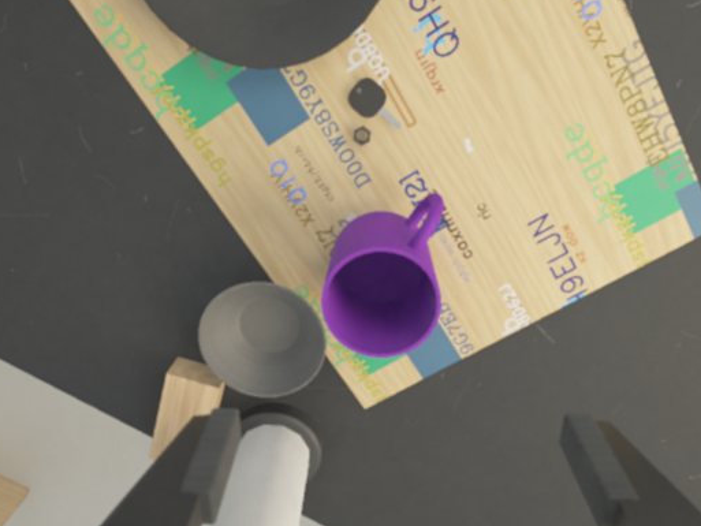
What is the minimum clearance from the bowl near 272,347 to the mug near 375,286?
2.2 cm
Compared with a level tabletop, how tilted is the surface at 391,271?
0°
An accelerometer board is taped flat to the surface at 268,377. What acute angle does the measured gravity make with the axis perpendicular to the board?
50°
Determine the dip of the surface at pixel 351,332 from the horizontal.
90°
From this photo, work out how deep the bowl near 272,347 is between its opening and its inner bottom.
3.2 cm
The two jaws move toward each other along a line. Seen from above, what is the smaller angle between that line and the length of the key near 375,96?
40°
